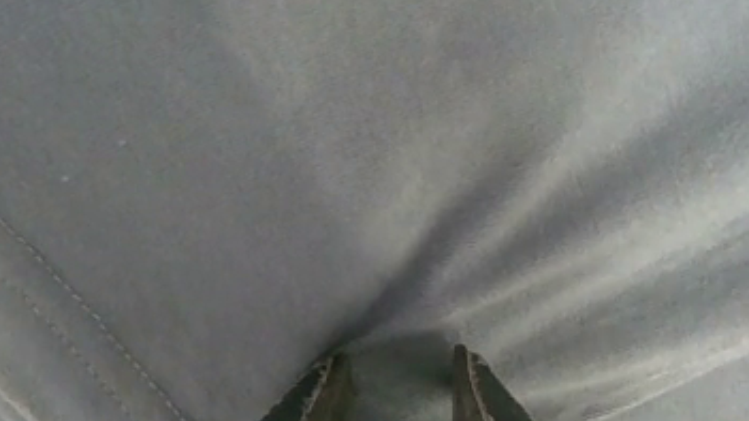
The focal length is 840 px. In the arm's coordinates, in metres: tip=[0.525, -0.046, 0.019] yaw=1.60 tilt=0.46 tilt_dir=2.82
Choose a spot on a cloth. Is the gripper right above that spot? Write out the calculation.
Cloth: pixel (634, 73)
Spot straight below the gripper: (385, 341)
Offset right in the image ≈ 0.043 m
Offset up in the image ≈ 0.050 m
Image right, in the arm's axes = (cos(yaw), sin(yaw)) = (cos(1.60), sin(1.60)) = (-0.029, 1.000)
Image up, in the arm's axes = (-sin(yaw), cos(yaw)) = (-1.000, -0.029)
Move = offset right · image right + offset up · image up = 0.043 · (-0.029, 1.000) + 0.050 · (-1.000, -0.029) = (-0.051, 0.042) m
Goal = tip + move = (0.525, -0.046) + (-0.051, 0.042) = (0.474, -0.004) m
Distance to move = √((-0.051)² + 0.042²) = 0.066 m
Lined up (within 0.02 m)? 0.066 ≥ 0.02, so no
